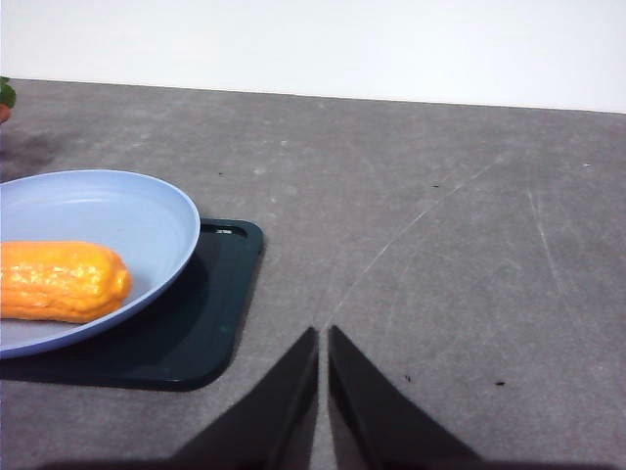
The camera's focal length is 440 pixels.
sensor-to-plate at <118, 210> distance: 14.5in.
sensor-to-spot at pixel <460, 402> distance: 9.6in.
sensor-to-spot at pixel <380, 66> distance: 25.7in.
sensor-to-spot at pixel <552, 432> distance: 9.1in.
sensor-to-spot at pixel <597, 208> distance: 17.0in.
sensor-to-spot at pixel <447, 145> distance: 21.5in.
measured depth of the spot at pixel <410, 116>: 24.7in.
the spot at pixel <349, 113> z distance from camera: 24.7in.
